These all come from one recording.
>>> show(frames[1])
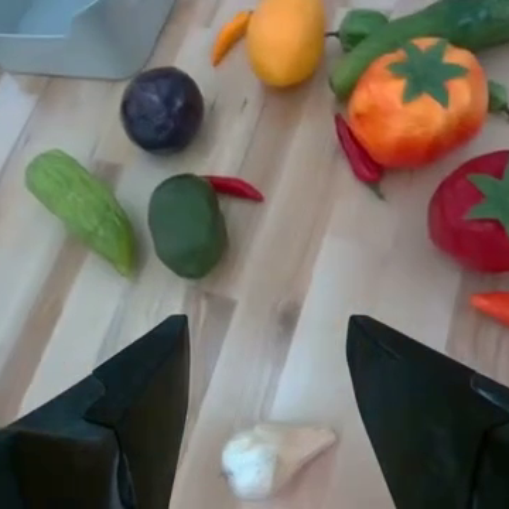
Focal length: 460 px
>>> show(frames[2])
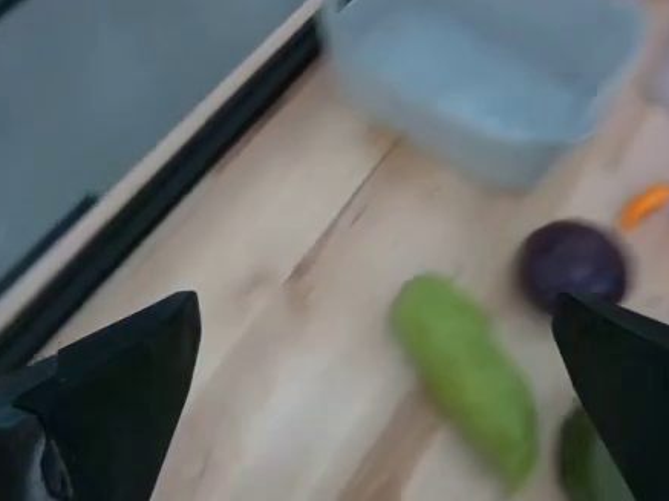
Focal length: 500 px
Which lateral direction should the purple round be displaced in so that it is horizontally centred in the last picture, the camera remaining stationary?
left
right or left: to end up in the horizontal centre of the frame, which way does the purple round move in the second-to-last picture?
right
